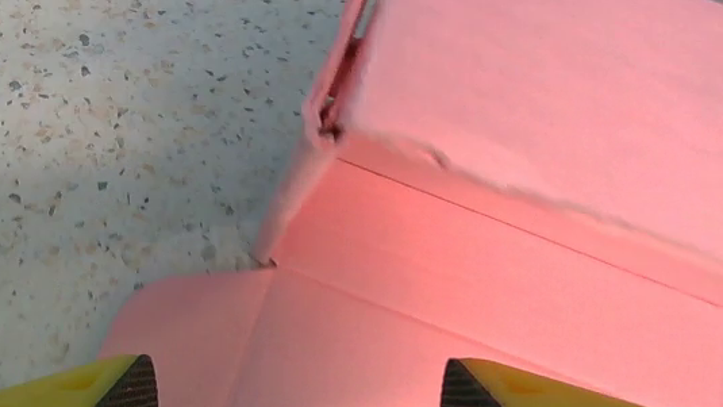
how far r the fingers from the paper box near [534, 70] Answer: Approximately 6.4 cm.
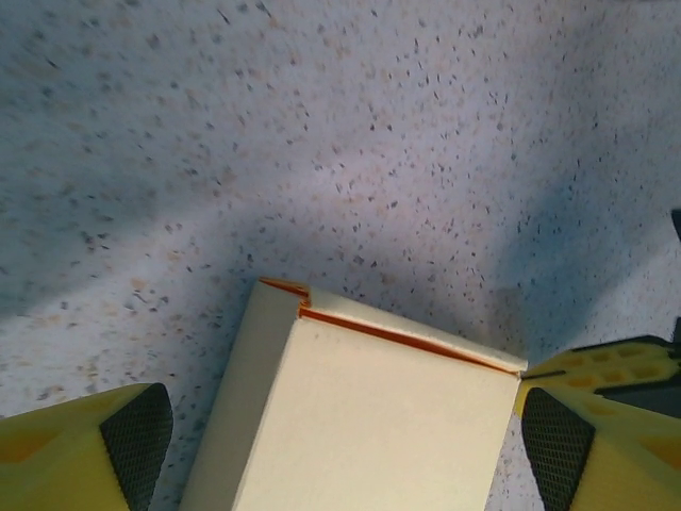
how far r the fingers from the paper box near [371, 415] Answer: Approximately 3.7 cm.
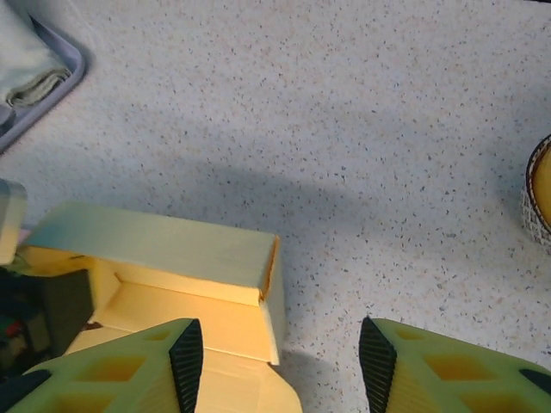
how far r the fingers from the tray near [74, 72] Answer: Approximately 44.2 cm.
